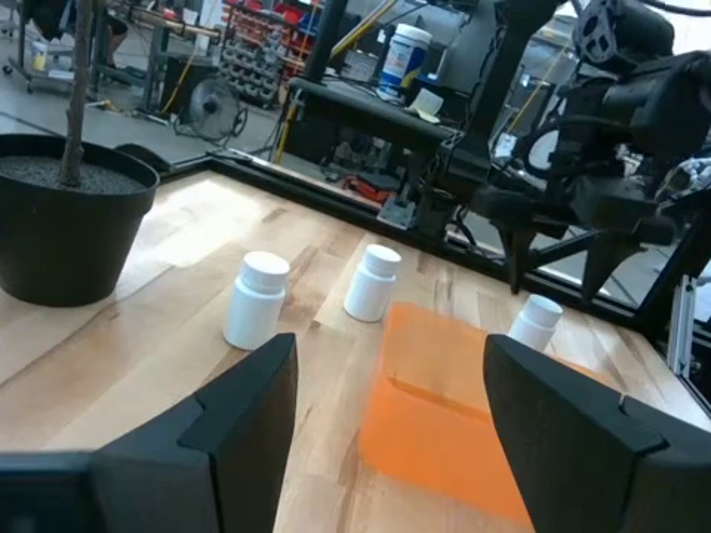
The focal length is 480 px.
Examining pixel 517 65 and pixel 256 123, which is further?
pixel 256 123

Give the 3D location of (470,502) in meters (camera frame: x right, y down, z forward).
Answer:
(0.076, 0.157, 0.316)

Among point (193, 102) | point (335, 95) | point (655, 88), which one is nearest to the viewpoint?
point (655, 88)

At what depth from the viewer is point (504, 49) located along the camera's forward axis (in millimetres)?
609

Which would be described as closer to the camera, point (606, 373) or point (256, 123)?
point (606, 373)

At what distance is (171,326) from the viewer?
1.251ft

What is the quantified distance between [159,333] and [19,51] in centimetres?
432.3

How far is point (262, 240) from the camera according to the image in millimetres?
596

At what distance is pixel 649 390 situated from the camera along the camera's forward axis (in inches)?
23.14

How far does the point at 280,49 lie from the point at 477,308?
3717mm

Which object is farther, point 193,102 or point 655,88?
point 193,102

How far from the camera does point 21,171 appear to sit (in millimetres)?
340

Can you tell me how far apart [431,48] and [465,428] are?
1434 mm

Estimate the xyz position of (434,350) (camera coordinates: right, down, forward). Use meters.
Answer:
(0.070, 0.074, 0.422)

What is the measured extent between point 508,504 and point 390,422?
0.10 metres

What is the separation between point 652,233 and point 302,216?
0.46m

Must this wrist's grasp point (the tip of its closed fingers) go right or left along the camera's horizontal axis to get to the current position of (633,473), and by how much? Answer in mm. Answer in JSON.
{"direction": "right", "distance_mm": 26}

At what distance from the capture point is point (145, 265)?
452 millimetres

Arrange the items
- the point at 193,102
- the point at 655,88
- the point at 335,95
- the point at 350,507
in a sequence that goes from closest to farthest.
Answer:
the point at 350,507 → the point at 655,88 → the point at 335,95 → the point at 193,102

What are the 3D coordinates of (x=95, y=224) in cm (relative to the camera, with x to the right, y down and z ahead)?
(-18.1, -2.9, 33.0)

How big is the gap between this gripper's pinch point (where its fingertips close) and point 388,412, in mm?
205

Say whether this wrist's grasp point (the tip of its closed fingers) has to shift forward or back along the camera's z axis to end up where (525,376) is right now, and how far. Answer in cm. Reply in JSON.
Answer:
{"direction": "back", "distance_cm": 2.4}

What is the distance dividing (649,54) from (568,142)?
0.09 m

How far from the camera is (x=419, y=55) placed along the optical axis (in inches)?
58.52

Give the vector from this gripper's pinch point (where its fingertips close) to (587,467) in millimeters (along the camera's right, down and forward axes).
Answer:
(24, 8, -41)

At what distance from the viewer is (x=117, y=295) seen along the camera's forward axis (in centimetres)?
39.6

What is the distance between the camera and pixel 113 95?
3.74 meters
